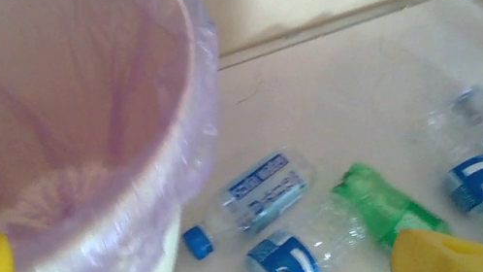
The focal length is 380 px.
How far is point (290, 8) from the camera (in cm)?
61.4
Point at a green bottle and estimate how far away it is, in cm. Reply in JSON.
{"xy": [389, 211], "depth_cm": 39.1}
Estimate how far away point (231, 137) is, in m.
0.513
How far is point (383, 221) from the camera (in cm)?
39.3
